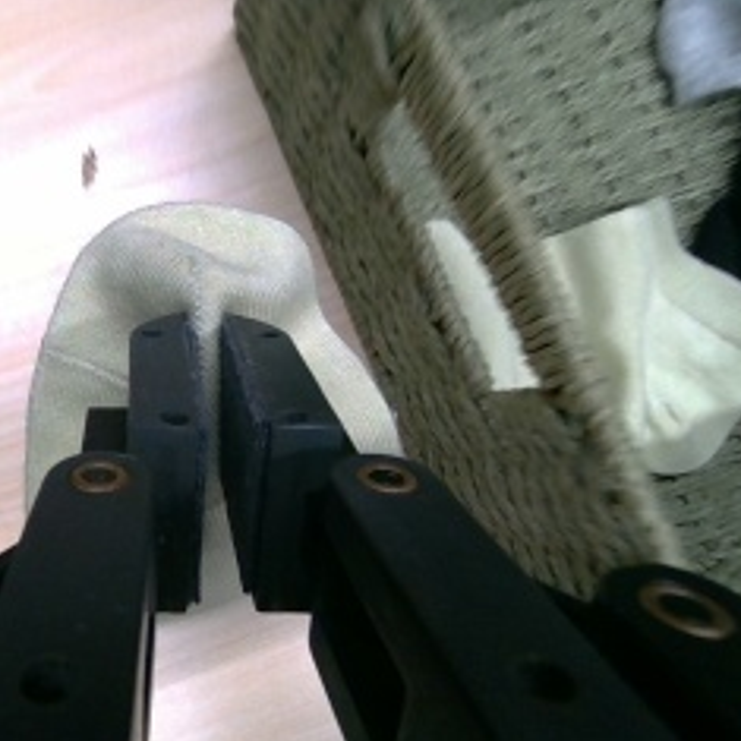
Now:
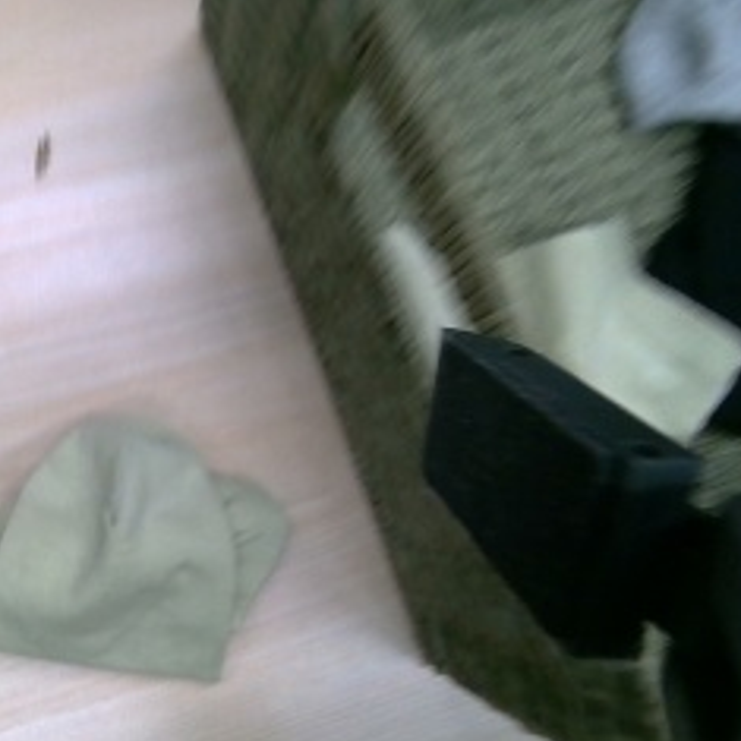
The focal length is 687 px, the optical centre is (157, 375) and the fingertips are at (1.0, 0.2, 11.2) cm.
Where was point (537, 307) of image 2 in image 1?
[582, 291]
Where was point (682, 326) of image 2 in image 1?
[729, 303]
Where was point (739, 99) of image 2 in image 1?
out of view
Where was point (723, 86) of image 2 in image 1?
out of view
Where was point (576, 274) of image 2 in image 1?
[619, 257]
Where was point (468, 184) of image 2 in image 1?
[507, 169]
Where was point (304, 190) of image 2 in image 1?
[347, 192]
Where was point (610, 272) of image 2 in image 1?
[653, 253]
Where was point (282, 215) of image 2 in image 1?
[324, 214]
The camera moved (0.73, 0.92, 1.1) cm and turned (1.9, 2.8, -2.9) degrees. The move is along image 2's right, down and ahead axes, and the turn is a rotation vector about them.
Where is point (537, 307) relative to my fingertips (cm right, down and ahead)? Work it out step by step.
Same point in image 1: (582, 291)
Lens distortion: small
Corrected for the turn = (582, 291) rotated by (-1.9, -2.8, 2.9) degrees = (539, 336)
Shift in y = 336 - 307 = 29 px
Pixels from centre = 336 - 375 = -39 px
Depth = (focal length * move down - pixels from centre * move ahead) / shift = (687 * 0.92 - (-39) * 1.1) / 29 = (632.04 - (-42.9)) / 29 = 674.94 / 29 = 23.3 cm
Right of the camera = (x - centre x) * depth / focal length = (537 - 157) * 23.3 / 687 = 12.9 cm
Down from the camera = (y - centre y) * depth / focal length = (307 - 375) * 23.3 / 687 = -2.3 cm
From the fingertips = (right, down, depth) - fingertips = (12.9, -2.3, 23.3) - (1.0, 0.2, 11.2) = (11.9, -2.5, 12.1) cm
If I closed now, would that point be between the fingertips? no
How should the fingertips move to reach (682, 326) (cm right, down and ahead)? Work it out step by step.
Same point in image 1: (729, 303)
Lens distortion: small
Corrected for the turn = (729, 303) rotated by (-1.9, -2.8, 2.9) degrees = (675, 355)
Shift in y = 355 - 326 = 29 px
Pixels from centre = 355 - 375 = -20 px
Depth = (focal length * move down - pixels from centre * move ahead) / shift = (687 * 0.92 - (-20) * 1.1) / 29 = (632.04 - (-22)) / 29 = 654.04 / 29 = 22.6 cm
Right of the camera: about 17.5 cm
Down from the camera: about -1.6 cm
From the fingertips = (right, down, depth) - fingertips = (17.5, -1.6, 22.6) - (1.0, 0.2, 11.2) = (16.5, -1.8, 11.4) cm
If I closed now, would that point be between the fingertips? no
